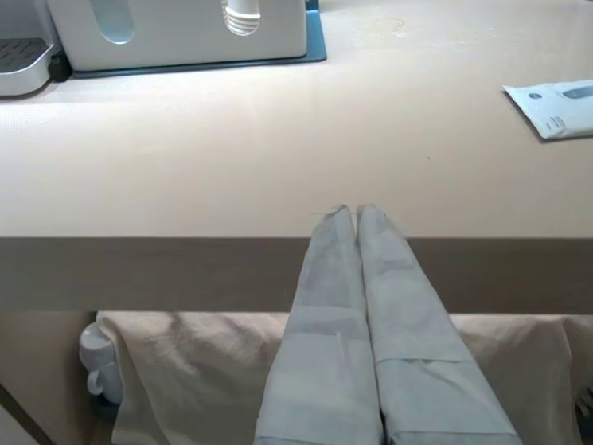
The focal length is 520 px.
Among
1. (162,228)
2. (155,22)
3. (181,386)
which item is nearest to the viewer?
(162,228)

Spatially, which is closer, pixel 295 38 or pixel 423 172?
pixel 423 172

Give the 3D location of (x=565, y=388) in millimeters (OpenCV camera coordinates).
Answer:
(361, 223, 671)

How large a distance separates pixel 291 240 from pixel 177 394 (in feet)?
1.513

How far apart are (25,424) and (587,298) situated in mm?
657

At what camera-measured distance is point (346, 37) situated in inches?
26.22

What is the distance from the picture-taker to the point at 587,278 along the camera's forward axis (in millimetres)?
403

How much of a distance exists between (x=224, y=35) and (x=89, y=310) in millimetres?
333

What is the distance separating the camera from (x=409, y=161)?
45.9cm

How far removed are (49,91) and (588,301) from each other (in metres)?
0.593

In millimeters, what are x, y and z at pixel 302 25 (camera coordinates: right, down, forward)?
(7, -221, 593)

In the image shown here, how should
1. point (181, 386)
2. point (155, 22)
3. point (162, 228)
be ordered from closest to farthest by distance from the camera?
point (162, 228) → point (155, 22) → point (181, 386)

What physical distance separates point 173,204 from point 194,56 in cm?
25.2

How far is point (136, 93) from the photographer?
1.912 ft

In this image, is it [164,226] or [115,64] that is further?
[115,64]

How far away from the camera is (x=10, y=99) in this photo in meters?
0.591

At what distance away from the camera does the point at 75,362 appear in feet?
2.420

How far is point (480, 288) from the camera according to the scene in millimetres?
418

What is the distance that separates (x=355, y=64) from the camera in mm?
603

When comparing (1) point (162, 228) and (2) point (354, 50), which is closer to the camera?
(1) point (162, 228)

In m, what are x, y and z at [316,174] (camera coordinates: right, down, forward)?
(0.017, -0.041, 0.451)

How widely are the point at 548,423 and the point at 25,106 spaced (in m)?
0.760

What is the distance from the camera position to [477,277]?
40.9 cm
